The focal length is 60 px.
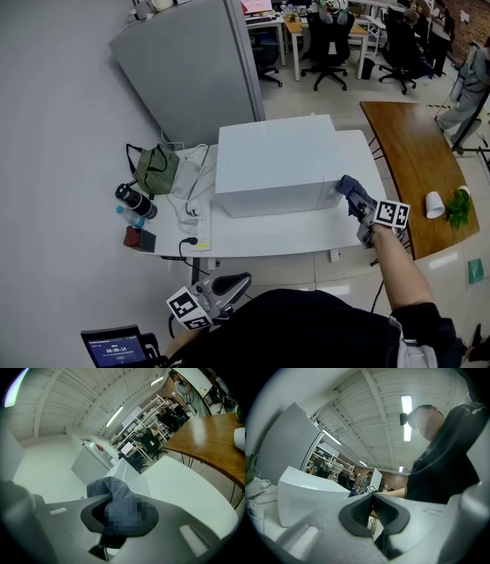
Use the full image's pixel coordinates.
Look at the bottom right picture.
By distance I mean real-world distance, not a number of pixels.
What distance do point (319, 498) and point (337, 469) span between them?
491.3cm

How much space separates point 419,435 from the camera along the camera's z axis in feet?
4.734

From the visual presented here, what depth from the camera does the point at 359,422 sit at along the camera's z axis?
5.998ft

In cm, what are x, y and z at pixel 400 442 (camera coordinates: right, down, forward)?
(127.3, -94.4, 211.2)

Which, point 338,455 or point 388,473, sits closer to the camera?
point 338,455

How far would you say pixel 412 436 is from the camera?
1624 millimetres

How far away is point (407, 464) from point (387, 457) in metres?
1.482

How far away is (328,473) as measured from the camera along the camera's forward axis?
1.816m

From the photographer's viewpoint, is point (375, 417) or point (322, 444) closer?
point (375, 417)

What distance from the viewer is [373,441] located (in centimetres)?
260.0

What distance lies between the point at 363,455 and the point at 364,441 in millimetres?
1539

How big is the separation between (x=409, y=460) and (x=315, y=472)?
4.522m

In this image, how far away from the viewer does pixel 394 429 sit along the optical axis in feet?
5.466

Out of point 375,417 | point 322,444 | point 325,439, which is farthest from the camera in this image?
point 322,444

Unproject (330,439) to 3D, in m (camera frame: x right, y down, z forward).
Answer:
(-2.426, -1.662, 3.048)

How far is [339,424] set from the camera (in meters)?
2.037

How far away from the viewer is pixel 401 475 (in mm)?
4451
